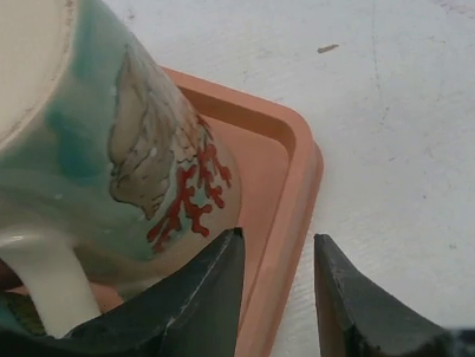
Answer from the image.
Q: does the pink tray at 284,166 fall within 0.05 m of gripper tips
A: nope
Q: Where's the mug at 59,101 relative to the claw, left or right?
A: left
